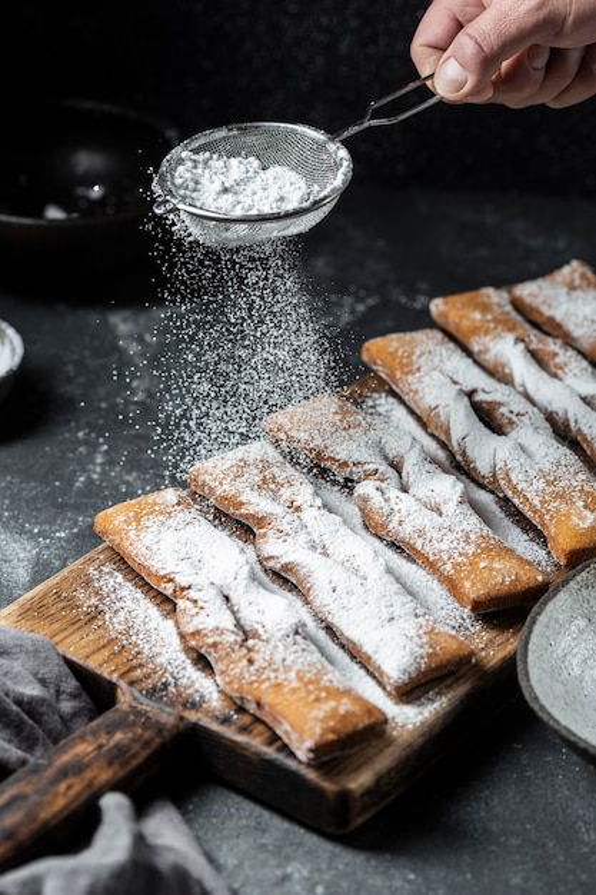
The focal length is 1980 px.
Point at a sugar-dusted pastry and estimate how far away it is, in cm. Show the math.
Position in the image: (239, 624)
Opposite edges: (130, 501), (350, 747)
Span in pixels = sqrt((350 - 130)^2 + (747 - 501)^2) = 330 px
Real span ≈ 12.0 cm
Distance = focal length * real span / span in pixels = 1980 * 12.0 / 330 = 72.0 cm
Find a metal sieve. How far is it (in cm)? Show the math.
Position in the image: (275, 152)
Opposite edges: (157, 212), (438, 100)
Span in pixels = sqrt((438 - 157)^2 + (212 - 100)^2) = 302 px
Real span ≈ 12.5 cm
Distance = focal length * real span / span in pixels = 1980 * 12.5 / 302 = 82.0 cm
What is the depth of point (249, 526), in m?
0.787
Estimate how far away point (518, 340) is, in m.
0.893
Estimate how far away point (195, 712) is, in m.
0.699
